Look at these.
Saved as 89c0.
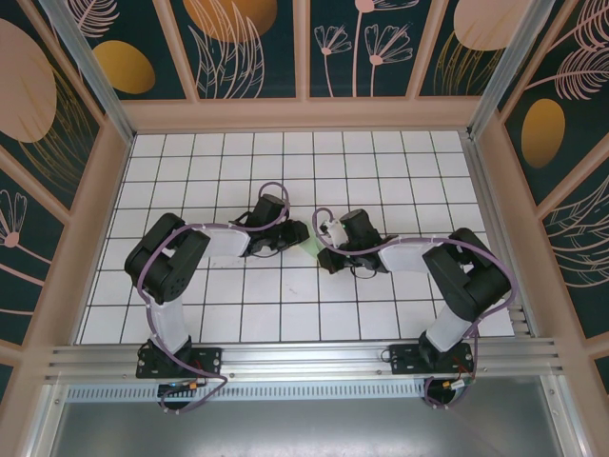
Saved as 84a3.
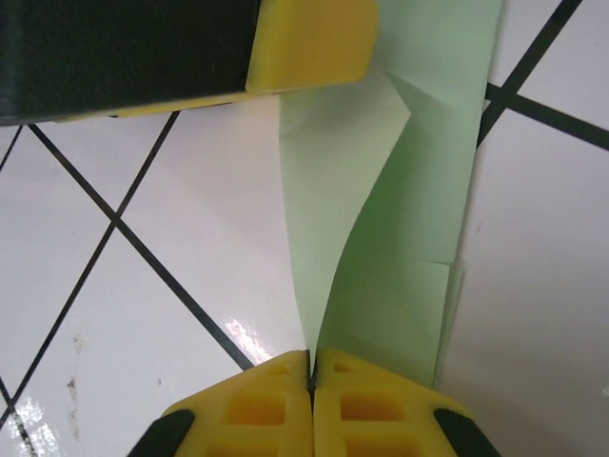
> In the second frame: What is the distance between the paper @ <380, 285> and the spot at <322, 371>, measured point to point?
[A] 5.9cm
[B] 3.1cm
[B] 3.1cm
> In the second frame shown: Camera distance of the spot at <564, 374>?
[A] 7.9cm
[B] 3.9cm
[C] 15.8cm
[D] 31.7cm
[A] 7.9cm
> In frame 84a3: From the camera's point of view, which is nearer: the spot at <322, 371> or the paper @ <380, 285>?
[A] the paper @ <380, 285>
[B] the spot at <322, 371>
[B] the spot at <322, 371>
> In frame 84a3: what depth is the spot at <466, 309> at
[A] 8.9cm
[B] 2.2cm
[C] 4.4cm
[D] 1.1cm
[A] 8.9cm
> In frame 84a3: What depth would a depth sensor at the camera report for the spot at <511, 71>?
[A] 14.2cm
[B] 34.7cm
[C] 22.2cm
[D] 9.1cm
[D] 9.1cm
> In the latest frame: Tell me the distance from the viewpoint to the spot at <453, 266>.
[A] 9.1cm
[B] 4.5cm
[A] 9.1cm
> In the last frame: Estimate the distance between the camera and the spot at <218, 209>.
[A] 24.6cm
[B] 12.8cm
[B] 12.8cm
